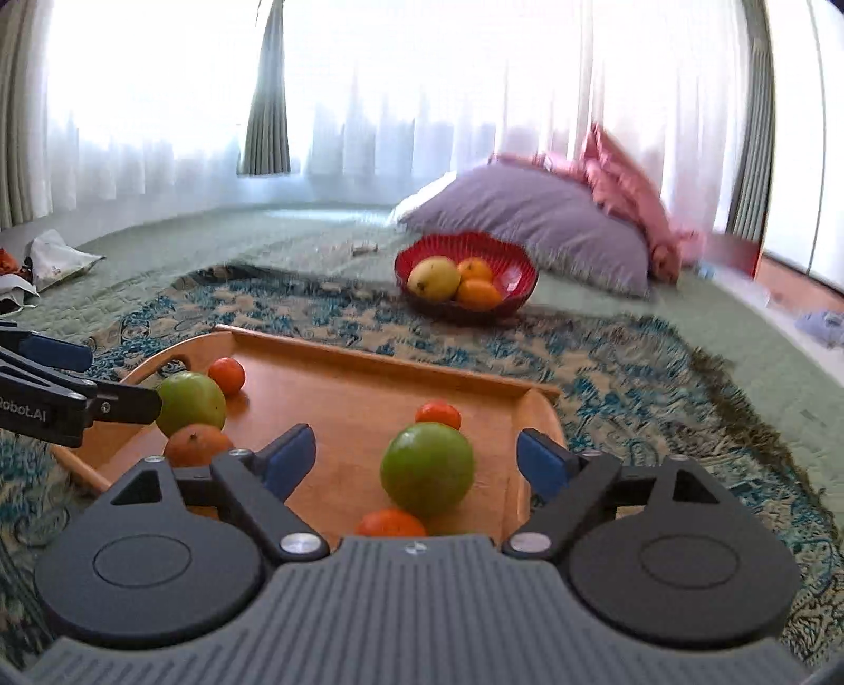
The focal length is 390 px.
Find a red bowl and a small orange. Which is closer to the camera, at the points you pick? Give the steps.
Red bowl: at (517, 276), depth ≈ 58.6 cm
Small orange: at (429, 410), depth ≈ 29.6 cm
Depths: 29.6 < 58.6
Closer: small orange
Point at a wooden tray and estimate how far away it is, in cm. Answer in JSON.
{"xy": [356, 398], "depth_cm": 34.5}
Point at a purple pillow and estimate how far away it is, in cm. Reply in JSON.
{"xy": [537, 210], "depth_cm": 88.8}
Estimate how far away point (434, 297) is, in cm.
54.3
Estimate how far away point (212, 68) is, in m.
1.223
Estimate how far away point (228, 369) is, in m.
0.318
